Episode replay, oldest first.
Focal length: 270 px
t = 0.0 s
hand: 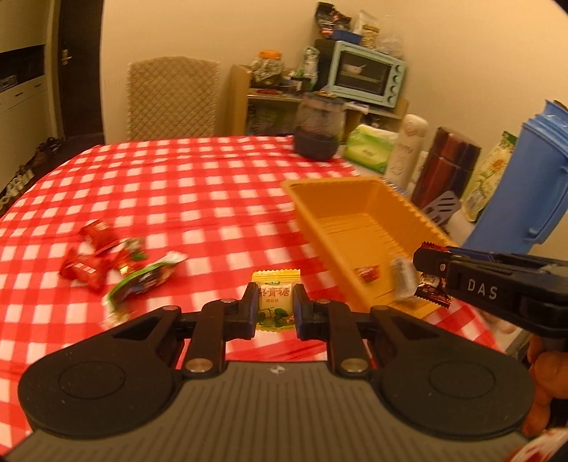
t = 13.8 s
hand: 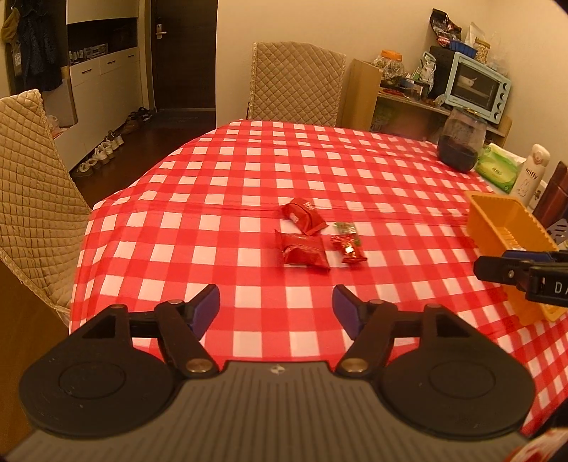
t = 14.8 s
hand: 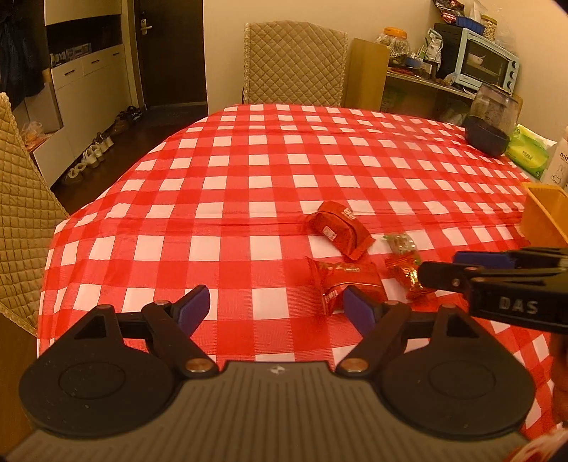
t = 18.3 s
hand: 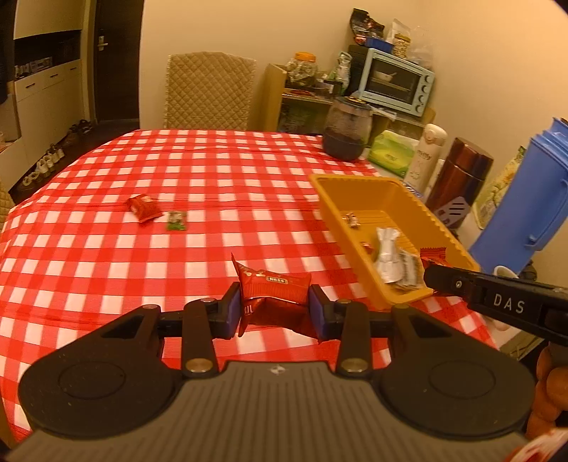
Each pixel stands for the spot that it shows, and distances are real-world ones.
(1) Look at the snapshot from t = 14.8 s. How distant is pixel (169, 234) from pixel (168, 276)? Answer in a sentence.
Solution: My estimate is 5.0 centimeters.
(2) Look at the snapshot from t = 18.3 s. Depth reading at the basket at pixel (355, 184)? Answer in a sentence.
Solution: The basket at pixel (355, 184) sits about 47.9 centimeters away.
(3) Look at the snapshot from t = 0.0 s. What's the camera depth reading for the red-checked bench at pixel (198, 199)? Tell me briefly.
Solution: Maybe 44.5 centimeters.
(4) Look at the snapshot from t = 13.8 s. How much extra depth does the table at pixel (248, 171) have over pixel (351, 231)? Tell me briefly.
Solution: Roughly 12.1 centimeters farther from the camera.
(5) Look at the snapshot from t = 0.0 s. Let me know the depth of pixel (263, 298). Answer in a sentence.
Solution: It's roughly 13.6 centimeters from the lens.
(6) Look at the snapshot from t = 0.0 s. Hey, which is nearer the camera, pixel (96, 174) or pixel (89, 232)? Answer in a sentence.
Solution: Pixel (89, 232) is in front.
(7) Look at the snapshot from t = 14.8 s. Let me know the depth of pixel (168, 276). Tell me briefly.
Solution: Somewhere near 21.1 centimeters.
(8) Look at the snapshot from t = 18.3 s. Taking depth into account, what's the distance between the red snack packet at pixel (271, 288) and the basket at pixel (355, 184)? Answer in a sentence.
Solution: It's about 38.6 centimeters.
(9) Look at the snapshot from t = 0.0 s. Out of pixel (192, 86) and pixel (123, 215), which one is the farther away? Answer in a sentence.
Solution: Pixel (192, 86) sits farther back.
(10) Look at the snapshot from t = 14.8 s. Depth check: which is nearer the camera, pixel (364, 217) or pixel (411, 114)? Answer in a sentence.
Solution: Pixel (364, 217) is nearer.
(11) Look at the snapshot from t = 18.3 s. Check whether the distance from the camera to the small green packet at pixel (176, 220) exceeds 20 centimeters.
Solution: Yes.
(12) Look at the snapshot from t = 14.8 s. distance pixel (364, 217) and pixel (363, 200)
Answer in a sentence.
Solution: I'd say 3.1 centimeters.
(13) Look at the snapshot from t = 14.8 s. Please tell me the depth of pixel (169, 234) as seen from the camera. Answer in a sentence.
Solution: It's about 24.4 centimeters away.
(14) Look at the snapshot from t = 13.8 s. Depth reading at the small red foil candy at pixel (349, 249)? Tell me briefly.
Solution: 31.7 centimeters.
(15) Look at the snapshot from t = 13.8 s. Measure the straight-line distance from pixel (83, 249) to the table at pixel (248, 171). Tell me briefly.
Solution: Roughly 31.3 centimeters.
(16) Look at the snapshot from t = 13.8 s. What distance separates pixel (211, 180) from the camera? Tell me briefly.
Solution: 43.5 centimeters from the camera.
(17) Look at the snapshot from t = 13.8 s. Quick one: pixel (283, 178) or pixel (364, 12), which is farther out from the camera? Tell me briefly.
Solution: Looks like pixel (364, 12).
